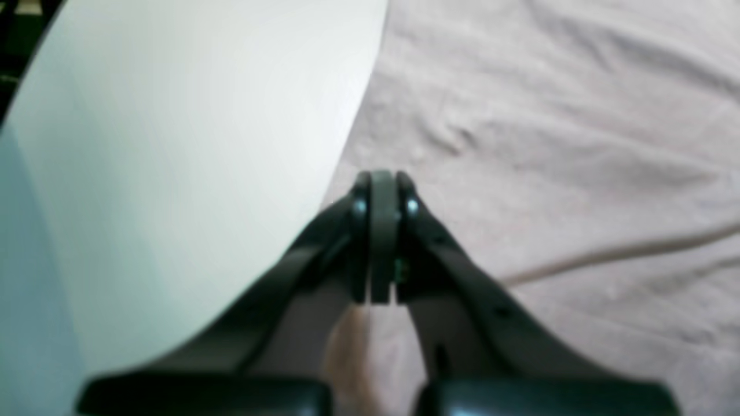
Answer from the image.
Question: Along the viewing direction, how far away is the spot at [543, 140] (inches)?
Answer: The depth is 8.1 in.

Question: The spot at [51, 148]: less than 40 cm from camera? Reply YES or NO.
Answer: YES.

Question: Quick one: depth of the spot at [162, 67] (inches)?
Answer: 8.4 in or so.

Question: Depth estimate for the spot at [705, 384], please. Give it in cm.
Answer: About 17.2 cm from the camera.

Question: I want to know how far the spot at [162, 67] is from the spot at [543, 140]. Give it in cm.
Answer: It comes to 25.9 cm.

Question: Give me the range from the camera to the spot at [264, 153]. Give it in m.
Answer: Somewhere near 0.203 m.

